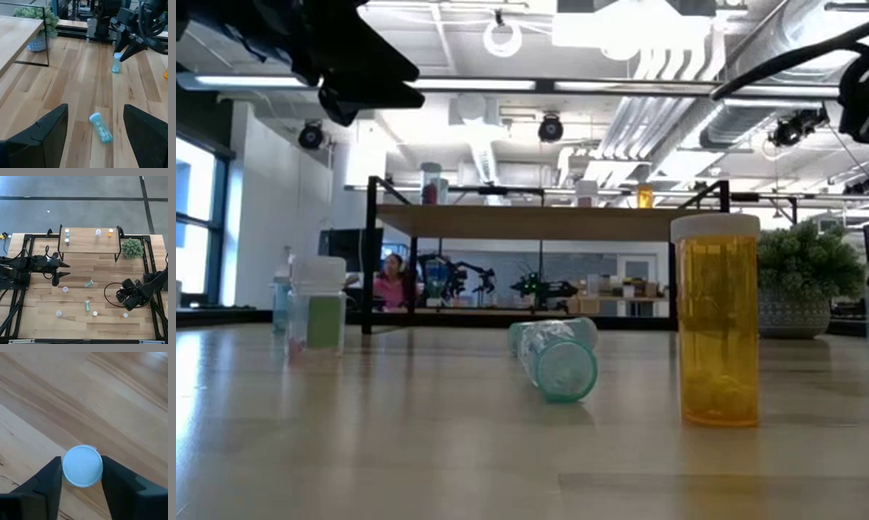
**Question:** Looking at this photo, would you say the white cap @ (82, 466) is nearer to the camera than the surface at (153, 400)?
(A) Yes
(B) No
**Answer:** A

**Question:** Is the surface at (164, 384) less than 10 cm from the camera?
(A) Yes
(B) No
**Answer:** B

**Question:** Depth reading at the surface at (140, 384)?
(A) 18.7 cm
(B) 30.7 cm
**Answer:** A

